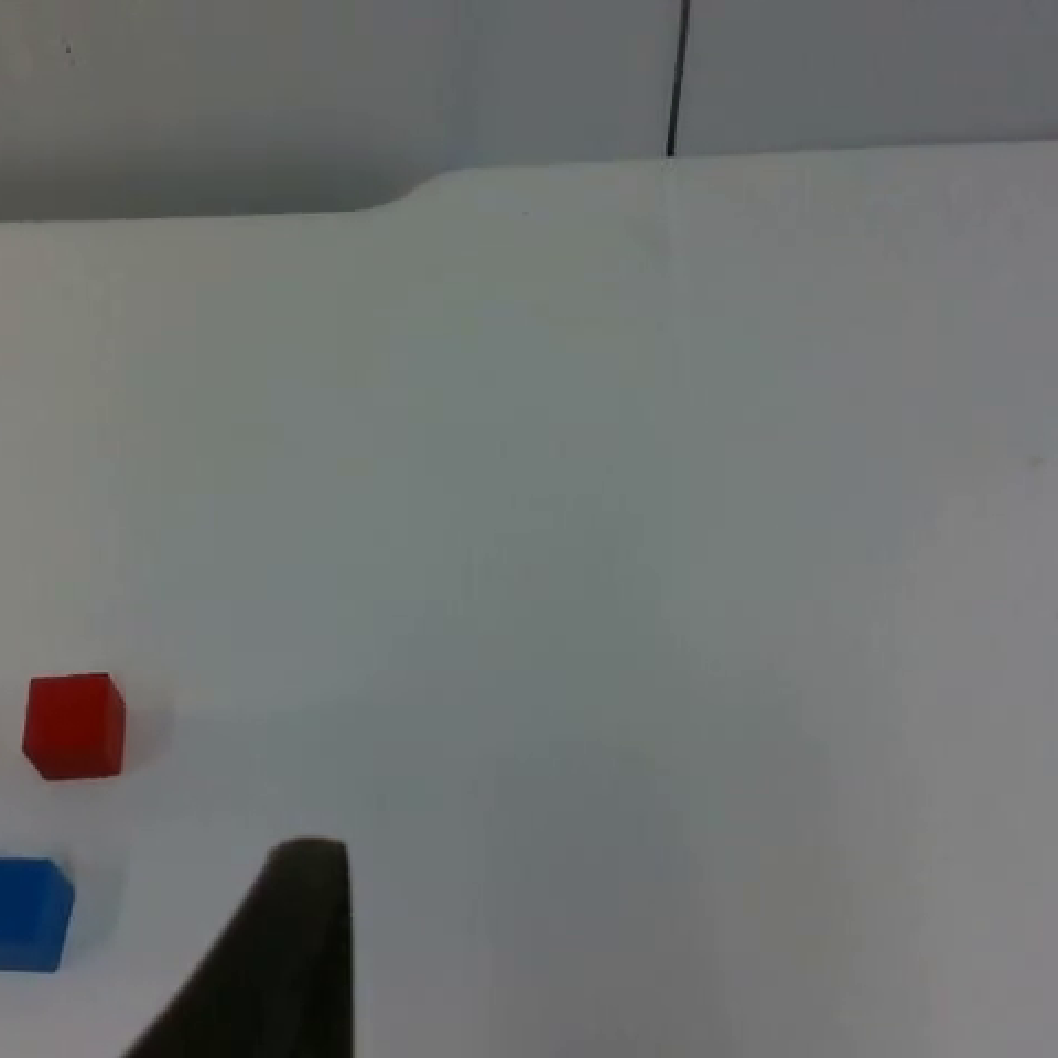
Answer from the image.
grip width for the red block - 4 cm.
